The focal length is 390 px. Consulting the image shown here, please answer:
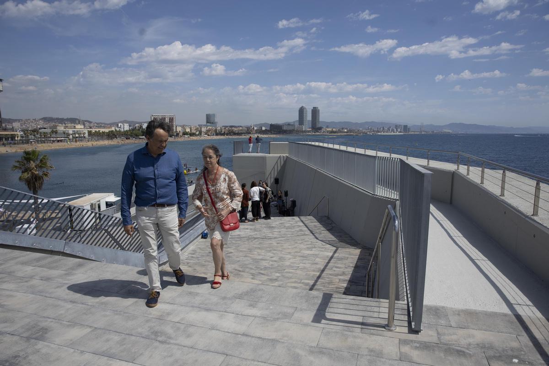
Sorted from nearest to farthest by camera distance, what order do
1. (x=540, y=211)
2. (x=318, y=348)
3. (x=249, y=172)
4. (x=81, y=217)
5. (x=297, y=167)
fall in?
(x=318, y=348)
(x=540, y=211)
(x=81, y=217)
(x=297, y=167)
(x=249, y=172)

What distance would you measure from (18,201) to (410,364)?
6.87 meters

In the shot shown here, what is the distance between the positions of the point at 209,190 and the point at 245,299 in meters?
1.48

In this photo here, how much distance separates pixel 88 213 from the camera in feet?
25.9

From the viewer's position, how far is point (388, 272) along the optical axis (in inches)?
225

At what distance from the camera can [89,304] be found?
14.0 ft

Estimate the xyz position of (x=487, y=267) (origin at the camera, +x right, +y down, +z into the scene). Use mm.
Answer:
(3110, 1237, 5621)

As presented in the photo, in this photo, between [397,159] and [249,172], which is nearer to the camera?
[397,159]

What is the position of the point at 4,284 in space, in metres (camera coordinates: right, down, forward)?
(-3.36, 1.26, 4.80)

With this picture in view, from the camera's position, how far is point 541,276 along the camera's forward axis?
5.02 m

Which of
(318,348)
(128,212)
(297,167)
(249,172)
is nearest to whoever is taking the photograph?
(318,348)

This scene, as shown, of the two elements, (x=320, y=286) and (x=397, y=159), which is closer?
(x=320, y=286)

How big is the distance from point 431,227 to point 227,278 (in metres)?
4.76

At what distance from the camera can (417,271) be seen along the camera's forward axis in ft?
11.4

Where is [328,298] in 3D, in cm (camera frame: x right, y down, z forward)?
(60, 129, 431)

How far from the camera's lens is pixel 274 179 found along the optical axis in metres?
28.0

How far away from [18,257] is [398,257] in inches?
230

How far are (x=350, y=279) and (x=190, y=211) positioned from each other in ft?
40.2

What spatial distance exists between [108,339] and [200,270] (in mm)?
3812

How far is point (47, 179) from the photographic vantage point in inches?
1403

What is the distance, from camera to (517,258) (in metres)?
5.87

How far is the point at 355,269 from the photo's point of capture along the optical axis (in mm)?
7738

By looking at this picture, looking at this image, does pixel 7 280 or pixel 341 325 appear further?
pixel 7 280
